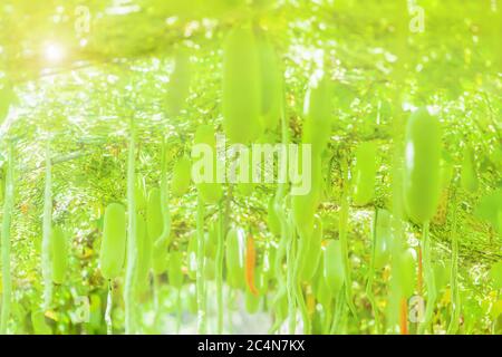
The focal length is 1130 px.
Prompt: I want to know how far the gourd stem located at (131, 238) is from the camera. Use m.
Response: 3.73 m

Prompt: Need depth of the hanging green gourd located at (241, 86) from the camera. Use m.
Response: 3.17 m

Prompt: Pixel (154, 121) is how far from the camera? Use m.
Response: 4.51 m

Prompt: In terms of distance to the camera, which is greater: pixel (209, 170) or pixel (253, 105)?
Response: pixel (209, 170)

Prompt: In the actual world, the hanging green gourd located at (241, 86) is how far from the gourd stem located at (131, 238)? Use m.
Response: 0.81 m

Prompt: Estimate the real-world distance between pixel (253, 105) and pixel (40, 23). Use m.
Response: 0.78 m

